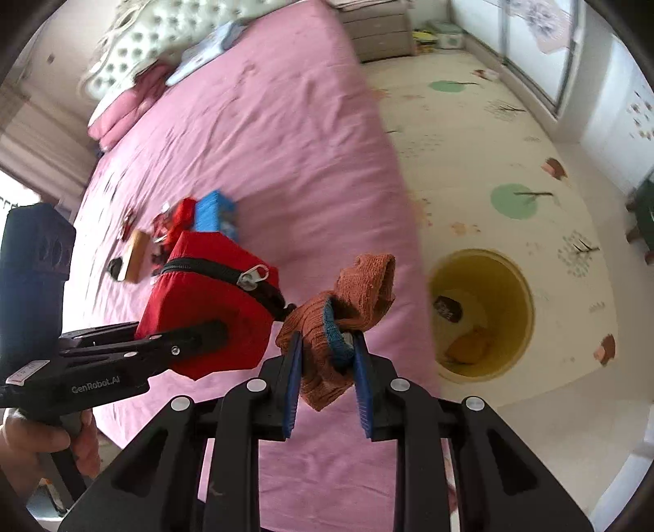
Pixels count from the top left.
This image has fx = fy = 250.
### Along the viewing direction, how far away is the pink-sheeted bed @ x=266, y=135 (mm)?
414 mm, roughly.

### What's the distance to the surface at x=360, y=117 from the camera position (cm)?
Looks like 36.8 cm.

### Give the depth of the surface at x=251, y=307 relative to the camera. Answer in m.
Maybe 0.140 m.

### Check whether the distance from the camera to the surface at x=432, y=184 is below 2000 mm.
yes

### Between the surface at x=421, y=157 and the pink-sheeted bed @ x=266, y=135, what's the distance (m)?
About 0.691 m.

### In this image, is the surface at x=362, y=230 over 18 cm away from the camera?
yes

